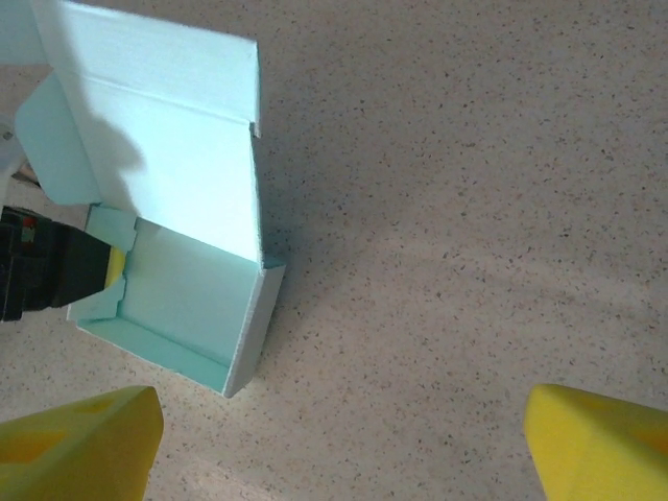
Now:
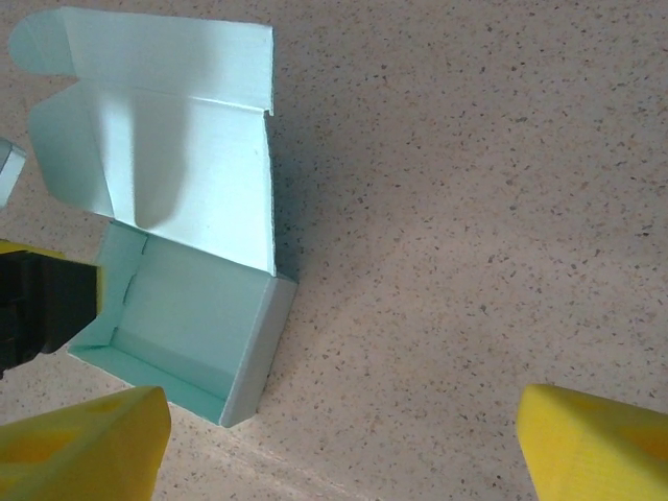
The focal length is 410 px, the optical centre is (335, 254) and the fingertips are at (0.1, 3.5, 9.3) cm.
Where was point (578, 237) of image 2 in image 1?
[514, 237]
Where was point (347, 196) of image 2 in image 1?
[328, 204]
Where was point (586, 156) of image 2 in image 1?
[520, 174]
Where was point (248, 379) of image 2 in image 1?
[244, 356]
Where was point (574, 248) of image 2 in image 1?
[511, 246]
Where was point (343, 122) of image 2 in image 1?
[327, 145]
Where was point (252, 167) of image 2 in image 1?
[240, 173]
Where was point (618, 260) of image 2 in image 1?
[545, 256]
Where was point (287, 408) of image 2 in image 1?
[271, 383]
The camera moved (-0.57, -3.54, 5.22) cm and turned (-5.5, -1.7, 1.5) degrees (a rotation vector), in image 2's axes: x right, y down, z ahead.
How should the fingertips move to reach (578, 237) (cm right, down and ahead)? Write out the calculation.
Match in image 1: (514, 237)
Lens distortion: small
Without the rotation = (514, 237) rotated by (5.5, 1.7, -1.5) degrees = (529, 192)
Shift in x = 529 - 578 = -49 px
Pixels from centre = 529 - 335 = 194 px
Depth = (focal length * move right - pixels from centre * move ahead) / shift = (410 * (-0.57) - 194 * 5.22) / (-49) = (-233.7 - 1012.68) / (-49) = -1246.38 / (-49) = 25.4 cm
Right of the camera ≈ 15.3 cm
Down from the camera ≈ -1.1 cm
From the fingertips = (right, down, depth) - fingertips = (15.3, -1.1, 25.4) - (0.1, 3.5, 9.3) = (15.2, -4.6, 16.1) cm
Between the fingers? no
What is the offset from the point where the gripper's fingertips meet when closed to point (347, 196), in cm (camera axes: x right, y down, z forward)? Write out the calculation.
Match in image 1: (328, 204)
Lens distortion: small
Without the rotation = (328, 204) rotated by (5.5, 1.7, -1.5) degrees = (338, 164)
Shift in y = 164 - 196 = -32 px
Pixels from centre = 164 - 254 = -90 px
Depth = (focal length * move down - pixels from centre * move ahead) / shift = (410 * (-3.54) - (-90) * 5.22) / (-32) = (-1451.4 - (-469.8)) / (-32) = -981.6 / (-32) = 30.7 cm
Right of the camera = (x - centre x) * depth / focal length = (347 - 335) * 30.7 / 410 = 0.9 cm
Down from the camera = (y - centre y) * depth / focal length = (196 - 254) * 30.7 / 410 = -4.3 cm
From the fingertips = (right, down, depth) - fingertips = (0.9, -4.3, 30.7) - (0.1, 3.5, 9.3) = (0.8, -7.8, 21.4) cm
Between the fingers? no
